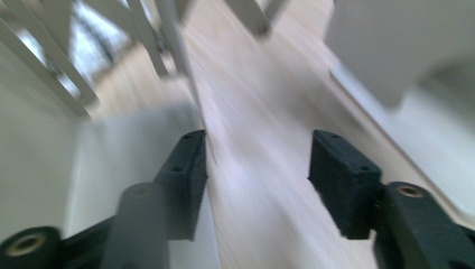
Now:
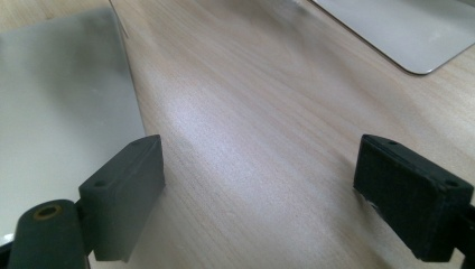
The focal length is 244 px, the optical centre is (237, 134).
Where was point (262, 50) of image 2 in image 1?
hidden
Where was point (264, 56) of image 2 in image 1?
hidden
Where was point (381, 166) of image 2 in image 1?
on the gripper
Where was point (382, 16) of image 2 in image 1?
[439, 141]
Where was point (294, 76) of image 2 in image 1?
hidden
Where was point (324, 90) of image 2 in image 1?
hidden
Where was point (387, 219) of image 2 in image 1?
on the gripper
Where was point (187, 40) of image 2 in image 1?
[254, 145]
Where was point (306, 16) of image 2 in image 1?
[363, 131]
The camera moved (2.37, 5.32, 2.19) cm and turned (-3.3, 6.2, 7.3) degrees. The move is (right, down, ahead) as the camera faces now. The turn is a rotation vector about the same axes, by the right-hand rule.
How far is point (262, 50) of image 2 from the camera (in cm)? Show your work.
In image 1: hidden, so can't triangulate
Estimated depth ≈ 14.0 cm
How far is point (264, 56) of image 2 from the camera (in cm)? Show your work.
In image 1: hidden, so can't triangulate
Estimated depth ≈ 13.8 cm
